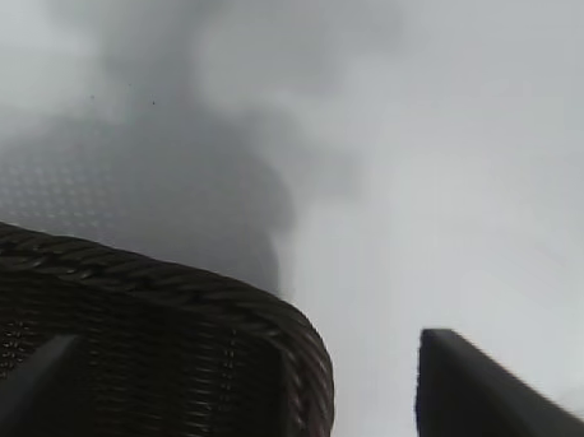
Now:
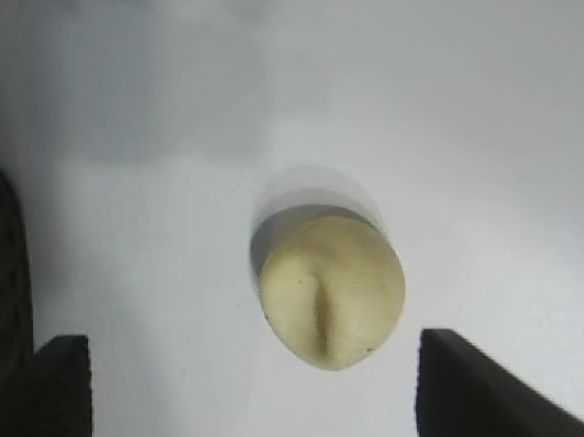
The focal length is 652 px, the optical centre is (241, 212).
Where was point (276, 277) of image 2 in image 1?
out of view
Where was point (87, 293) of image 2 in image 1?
out of view
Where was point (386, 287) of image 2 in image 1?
out of view
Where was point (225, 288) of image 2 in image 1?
out of view
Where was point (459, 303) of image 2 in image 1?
out of view
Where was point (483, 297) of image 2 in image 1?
out of view
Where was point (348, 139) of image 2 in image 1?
out of view
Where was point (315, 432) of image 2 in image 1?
out of view
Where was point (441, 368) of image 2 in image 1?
on the gripper
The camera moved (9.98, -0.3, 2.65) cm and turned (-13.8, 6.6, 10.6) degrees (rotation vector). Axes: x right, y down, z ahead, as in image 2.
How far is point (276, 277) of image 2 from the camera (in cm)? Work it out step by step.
Same point in image 1: out of view, so can't triangulate
Depth: about 25.4 cm
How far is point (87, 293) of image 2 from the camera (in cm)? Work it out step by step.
Same point in image 1: out of view, so can't triangulate
Depth: about 30.2 cm
